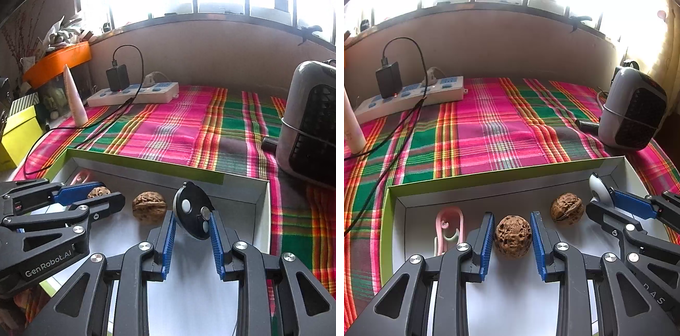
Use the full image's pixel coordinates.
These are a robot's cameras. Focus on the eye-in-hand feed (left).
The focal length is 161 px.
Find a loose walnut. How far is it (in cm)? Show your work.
Location: (149, 206)
Endpoints: (149, 191), (149, 224)
Apparent size = 224 - 191 = 33 px
True size ~ 2.7 cm
Depth = focal length * true size / apparent size = 161 * 2.7 / 33 = 13.2 cm
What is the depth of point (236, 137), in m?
0.219
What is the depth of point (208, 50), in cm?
33.7
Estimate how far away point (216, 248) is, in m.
0.085
